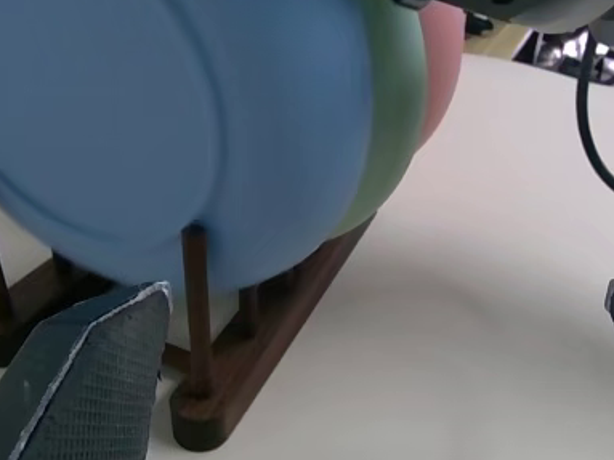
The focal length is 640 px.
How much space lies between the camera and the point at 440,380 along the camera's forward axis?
0.933 feet

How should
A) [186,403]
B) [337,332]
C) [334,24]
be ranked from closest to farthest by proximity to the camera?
[334,24] < [186,403] < [337,332]

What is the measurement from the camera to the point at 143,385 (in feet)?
0.29

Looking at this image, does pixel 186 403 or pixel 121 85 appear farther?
pixel 186 403

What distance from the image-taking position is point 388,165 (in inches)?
9.90

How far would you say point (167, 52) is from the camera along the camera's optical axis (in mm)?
181

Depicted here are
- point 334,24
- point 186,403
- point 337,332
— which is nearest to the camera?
point 334,24

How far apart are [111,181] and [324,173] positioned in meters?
0.07

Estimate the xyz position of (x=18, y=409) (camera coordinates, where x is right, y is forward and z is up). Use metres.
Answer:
(-0.028, 0.063, -0.018)

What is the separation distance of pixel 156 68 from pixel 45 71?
0.141 feet

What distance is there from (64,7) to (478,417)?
0.712ft

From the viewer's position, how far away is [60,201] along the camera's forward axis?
0.24 m

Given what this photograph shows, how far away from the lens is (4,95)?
21.9cm

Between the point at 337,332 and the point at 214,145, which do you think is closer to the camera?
the point at 214,145

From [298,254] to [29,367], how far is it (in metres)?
0.16

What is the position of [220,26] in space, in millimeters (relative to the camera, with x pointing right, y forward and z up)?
(-23, 172, 54)

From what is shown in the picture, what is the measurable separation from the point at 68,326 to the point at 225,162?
4.82 inches

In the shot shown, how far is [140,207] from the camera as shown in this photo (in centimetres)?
22.1

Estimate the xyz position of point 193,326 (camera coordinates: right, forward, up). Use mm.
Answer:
(-41, 230, -35)

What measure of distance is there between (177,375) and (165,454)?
3.4 cm

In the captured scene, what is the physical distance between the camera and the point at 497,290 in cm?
34.4

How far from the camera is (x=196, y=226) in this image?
0.21m

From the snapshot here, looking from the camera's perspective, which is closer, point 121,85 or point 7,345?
point 121,85
